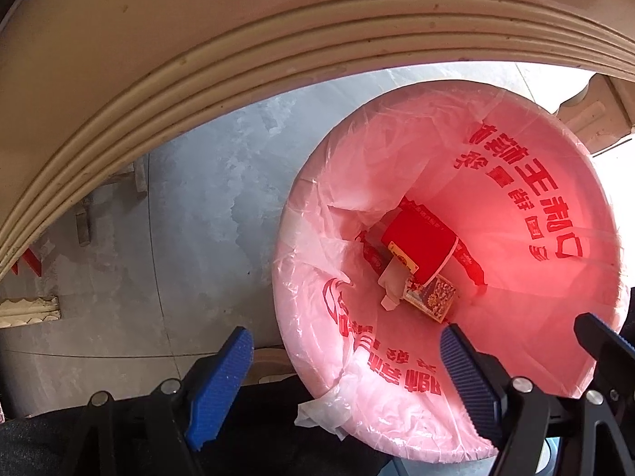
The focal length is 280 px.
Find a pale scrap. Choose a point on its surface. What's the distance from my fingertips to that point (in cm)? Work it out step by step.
Where the fingertips would meet: at (348, 329), depth: about 13.1 cm
Pale scrap: at (391, 283), depth: about 39.2 cm
Ahead = object depth - fingertip depth = 39.2 - 13.1 = 26.1 cm
Right of the fingertips: about 6.0 cm
Down from the fingertips: about 0.3 cm
Distance = sqrt(ahead^2 + right^2 + down^2) = sqrt(26.1^2 + 6.0^2 + 0.3^2) = 26.8 cm
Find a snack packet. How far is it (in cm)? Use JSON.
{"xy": [433, 295], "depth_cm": 38.5}
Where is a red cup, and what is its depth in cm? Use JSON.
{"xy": [420, 249], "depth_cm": 34.8}
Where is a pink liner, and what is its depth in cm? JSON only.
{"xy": [531, 329], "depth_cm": 22.7}
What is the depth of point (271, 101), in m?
0.436
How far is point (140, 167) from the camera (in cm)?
42.3
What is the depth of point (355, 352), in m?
0.211
